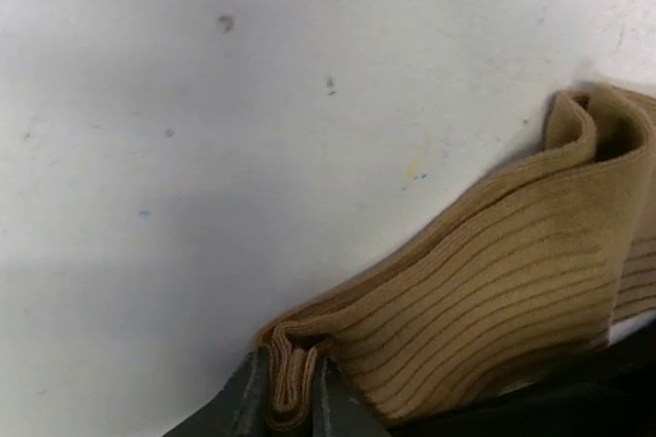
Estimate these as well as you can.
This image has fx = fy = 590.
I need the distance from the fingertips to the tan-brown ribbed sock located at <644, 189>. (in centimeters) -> ~10.3cm.
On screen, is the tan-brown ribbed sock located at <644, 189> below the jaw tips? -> No.
